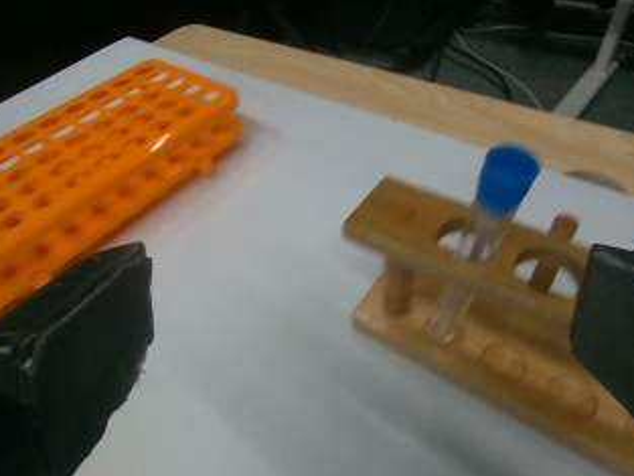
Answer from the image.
How far off is the spot at <426, 383> from the spot at <440, 47>? Use inches. No need to be exact. Answer: That's roughly 69 inches.
Could you check if the spot at <400, 242> is closer to the camera than 5 inches? (yes/no) Answer: no
Estimate the true distance between the wooden rack at pixel <515, 349> and the spot at <400, 242>. Use inches. No need to be exact. Answer: I get 3 inches.
camera-to-spot at <440, 47> minus camera-to-wooden rack at pixel <515, 349>? Use inches. No need to be exact. Answer: The spot at <440, 47> is farther by 59 inches.
Which is farther from the spot the photo was taken from, the spot at <191, 400> or the spot at <564, 268>? Answer: The spot at <191, 400> is deeper.
